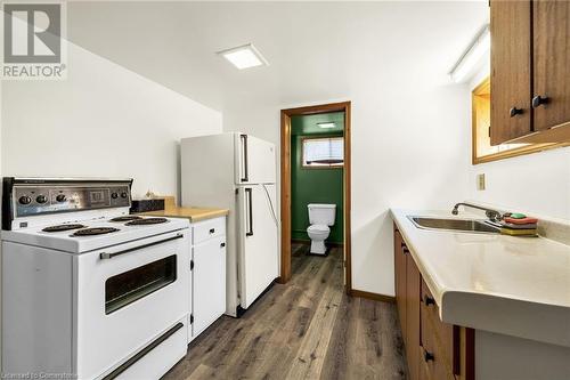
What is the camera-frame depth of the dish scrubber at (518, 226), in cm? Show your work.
Edges: (500, 225), (537, 226)
Actual size across the view: about 18.2 cm
Size in the image = sqrt((537 - 500)^2 + (226 - 225)^2) = 37 px
Focal length: about 240 px
Depth = focal length * actual size / size in the image = 240 * 18.2 / 37 = 118.1 cm
